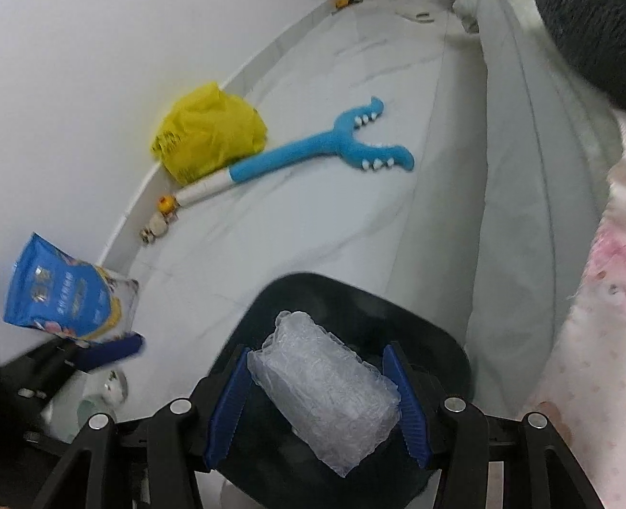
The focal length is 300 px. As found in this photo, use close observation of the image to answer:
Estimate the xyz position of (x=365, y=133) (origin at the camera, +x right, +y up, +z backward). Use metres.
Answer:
(0.141, 0.329, -0.744)

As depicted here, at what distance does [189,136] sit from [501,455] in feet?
2.719

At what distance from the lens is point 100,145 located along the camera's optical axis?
58.3cm

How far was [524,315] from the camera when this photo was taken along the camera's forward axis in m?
0.152

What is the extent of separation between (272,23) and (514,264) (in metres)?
1.344

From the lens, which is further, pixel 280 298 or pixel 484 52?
pixel 484 52

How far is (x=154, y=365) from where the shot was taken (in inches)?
23.38

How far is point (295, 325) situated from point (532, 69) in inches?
14.33

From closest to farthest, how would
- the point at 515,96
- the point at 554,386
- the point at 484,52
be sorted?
the point at 554,386 → the point at 515,96 → the point at 484,52

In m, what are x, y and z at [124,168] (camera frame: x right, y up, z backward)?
(-0.523, 0.247, -0.677)

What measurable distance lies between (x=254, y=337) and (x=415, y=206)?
468mm

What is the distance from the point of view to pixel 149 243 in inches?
30.38

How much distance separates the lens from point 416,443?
6.8cm

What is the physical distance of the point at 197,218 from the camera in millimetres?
757

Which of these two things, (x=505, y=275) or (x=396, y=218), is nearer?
(x=505, y=275)

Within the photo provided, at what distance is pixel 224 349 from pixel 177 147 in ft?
2.052

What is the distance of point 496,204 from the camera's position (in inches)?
11.50

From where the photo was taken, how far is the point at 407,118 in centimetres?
73.8

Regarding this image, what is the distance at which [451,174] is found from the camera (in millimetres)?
622

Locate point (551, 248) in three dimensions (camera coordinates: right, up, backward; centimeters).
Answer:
(15.5, 0.7, -14.6)

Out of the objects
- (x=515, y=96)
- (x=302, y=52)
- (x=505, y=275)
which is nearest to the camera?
(x=505, y=275)

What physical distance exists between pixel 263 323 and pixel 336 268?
1.041 feet

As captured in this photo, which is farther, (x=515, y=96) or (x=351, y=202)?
(x=351, y=202)
